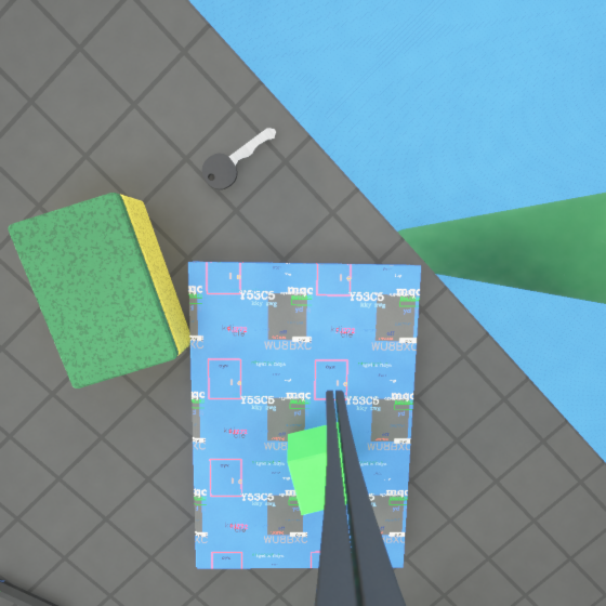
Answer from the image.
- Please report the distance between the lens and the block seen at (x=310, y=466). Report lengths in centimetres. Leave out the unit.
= 19.8
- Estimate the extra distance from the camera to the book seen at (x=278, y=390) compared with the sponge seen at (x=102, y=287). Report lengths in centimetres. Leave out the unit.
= 3.2
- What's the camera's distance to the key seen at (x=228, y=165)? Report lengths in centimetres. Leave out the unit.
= 21.6
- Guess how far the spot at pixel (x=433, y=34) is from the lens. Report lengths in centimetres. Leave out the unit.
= 80.4
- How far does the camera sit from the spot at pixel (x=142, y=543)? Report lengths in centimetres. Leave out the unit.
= 25.1
